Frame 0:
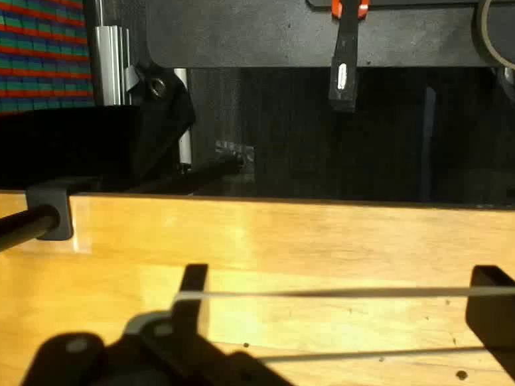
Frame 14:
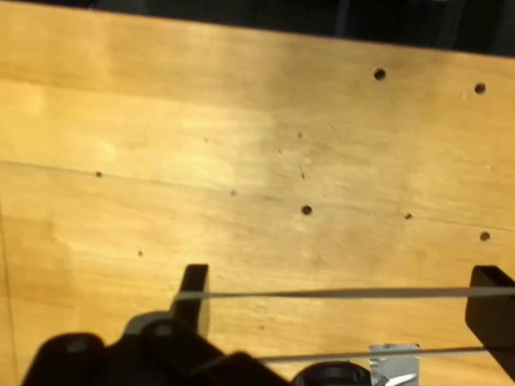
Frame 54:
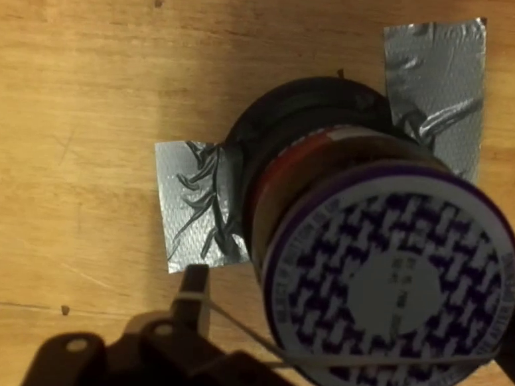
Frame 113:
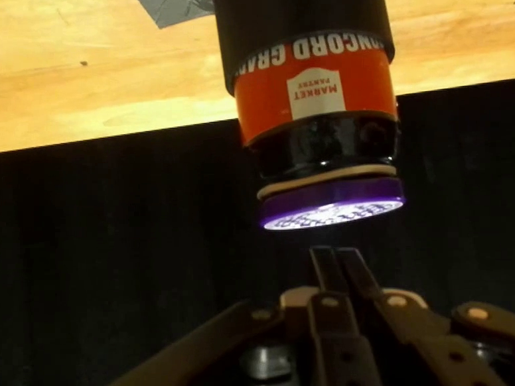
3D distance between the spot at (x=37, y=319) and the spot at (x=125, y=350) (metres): 0.135
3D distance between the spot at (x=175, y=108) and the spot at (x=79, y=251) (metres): 0.370
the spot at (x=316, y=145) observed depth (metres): 0.197
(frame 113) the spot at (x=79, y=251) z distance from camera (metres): 0.712
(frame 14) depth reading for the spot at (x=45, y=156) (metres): 0.451
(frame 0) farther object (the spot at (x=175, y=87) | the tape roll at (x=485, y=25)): spot at (x=175, y=87)
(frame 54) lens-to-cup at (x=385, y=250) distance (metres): 0.128
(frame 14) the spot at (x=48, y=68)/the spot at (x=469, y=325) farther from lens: spot at (x=48, y=68)
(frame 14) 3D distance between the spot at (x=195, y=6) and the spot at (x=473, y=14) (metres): 0.677
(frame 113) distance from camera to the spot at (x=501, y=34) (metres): 0.392
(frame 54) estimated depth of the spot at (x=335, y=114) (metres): 0.223
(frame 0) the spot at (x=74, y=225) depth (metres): 0.480
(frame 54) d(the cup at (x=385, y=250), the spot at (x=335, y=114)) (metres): 0.107
